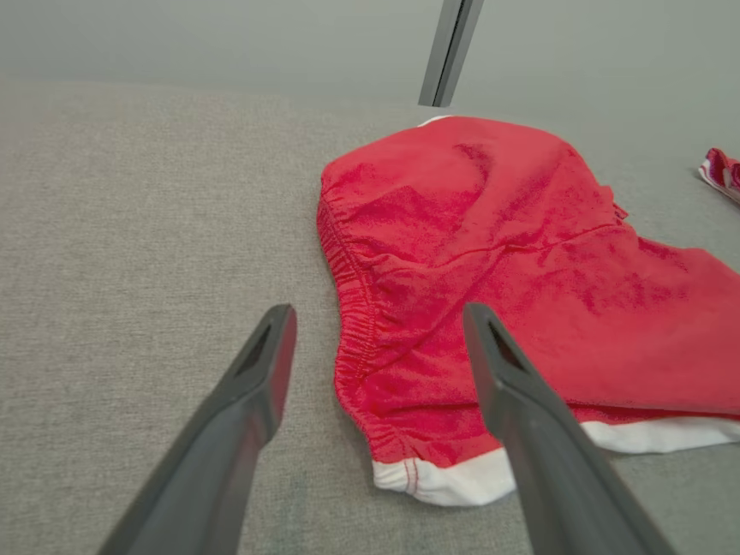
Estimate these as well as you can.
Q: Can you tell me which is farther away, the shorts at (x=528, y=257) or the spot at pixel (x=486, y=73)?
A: spot at pixel (x=486, y=73)
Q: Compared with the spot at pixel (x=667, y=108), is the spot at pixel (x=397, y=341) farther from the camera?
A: no
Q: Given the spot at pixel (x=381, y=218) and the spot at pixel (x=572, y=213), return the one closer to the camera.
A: spot at pixel (x=381, y=218)
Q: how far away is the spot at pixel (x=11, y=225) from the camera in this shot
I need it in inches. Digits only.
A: 9.2
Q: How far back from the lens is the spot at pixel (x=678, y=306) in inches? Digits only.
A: 9.8
